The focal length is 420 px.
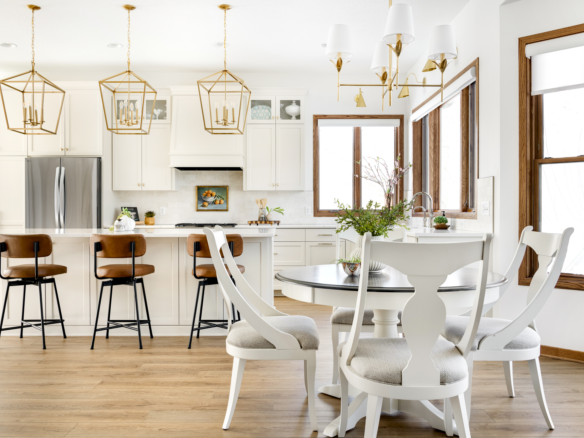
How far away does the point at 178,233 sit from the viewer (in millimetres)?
3488

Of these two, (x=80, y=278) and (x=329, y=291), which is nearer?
(x=329, y=291)

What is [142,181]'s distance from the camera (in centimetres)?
543

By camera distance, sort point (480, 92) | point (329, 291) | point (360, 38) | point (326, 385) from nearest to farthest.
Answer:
point (329, 291) → point (326, 385) → point (480, 92) → point (360, 38)

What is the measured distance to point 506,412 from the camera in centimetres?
209

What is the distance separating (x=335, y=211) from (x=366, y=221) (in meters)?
3.75

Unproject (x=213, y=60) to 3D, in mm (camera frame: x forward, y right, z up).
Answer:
(5121, -968, 1945)

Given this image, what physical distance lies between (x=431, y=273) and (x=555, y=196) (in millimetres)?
2237

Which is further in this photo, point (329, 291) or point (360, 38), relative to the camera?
point (360, 38)

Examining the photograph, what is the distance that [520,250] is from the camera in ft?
6.75

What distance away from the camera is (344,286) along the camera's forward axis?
1603 millimetres

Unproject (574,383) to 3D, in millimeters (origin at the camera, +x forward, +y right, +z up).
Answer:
(2467, 1648, -959)

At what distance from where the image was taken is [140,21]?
13.1ft

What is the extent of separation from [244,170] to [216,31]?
1.76 meters

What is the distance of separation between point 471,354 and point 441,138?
345 cm

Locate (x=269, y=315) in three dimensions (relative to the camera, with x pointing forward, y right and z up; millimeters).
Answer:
(2192, -117, -504)

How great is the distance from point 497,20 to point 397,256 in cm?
270

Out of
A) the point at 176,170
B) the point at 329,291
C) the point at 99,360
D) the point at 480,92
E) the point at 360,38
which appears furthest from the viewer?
the point at 176,170

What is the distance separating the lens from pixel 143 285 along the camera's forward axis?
129 inches

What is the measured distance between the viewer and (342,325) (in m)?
2.22

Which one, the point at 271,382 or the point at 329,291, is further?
the point at 271,382

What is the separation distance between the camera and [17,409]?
2.11m

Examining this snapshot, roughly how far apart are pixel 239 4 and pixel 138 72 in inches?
98.6
